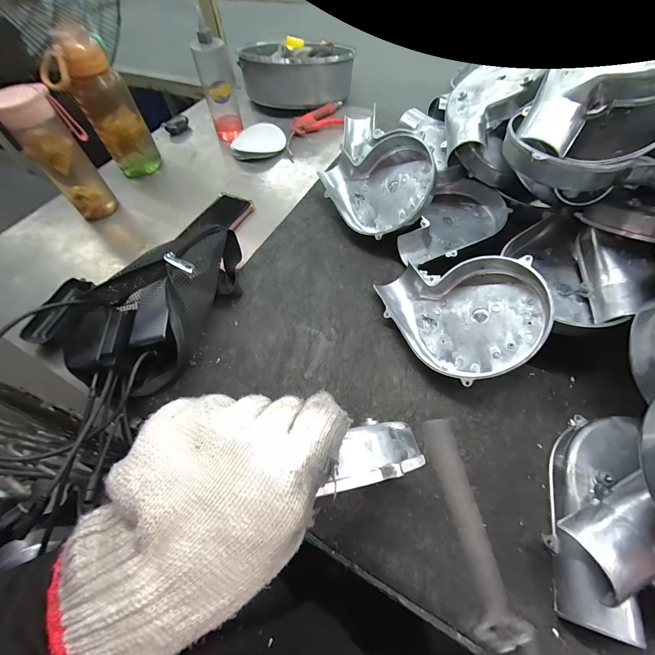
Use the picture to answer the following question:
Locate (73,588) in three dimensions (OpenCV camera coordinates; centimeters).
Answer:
(-10.3, 10.6, 12.8)

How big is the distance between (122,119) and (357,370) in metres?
0.680

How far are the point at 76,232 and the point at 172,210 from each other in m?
0.178

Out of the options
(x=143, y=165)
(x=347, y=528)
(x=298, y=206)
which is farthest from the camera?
(x=143, y=165)

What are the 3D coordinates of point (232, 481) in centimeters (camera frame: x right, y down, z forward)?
(-3.9, 6.4, 13.0)

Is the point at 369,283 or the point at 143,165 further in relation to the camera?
the point at 143,165

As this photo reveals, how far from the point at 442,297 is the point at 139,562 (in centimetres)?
39.1

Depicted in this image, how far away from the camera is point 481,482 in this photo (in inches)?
12.74

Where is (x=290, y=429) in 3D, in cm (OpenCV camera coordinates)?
(-1.9, 5.1, 15.7)

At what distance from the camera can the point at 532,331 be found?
34.3cm

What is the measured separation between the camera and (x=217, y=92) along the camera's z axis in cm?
65.5

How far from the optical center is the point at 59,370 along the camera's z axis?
1.472 ft

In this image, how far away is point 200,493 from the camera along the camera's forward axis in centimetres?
12.9

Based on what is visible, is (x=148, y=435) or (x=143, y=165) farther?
(x=143, y=165)

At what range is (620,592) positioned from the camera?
0.746 feet

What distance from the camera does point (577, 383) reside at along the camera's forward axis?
37.6cm

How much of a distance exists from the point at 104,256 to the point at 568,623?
29.30 inches

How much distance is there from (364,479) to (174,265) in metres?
0.355

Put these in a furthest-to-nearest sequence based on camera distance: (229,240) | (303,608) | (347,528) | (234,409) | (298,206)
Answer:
(298,206) > (229,240) > (303,608) > (347,528) > (234,409)

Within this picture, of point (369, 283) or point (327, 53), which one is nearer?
point (369, 283)

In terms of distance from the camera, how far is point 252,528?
12.6 centimetres

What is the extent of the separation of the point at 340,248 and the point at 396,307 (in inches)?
5.83

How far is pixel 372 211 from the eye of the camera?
1.682 feet
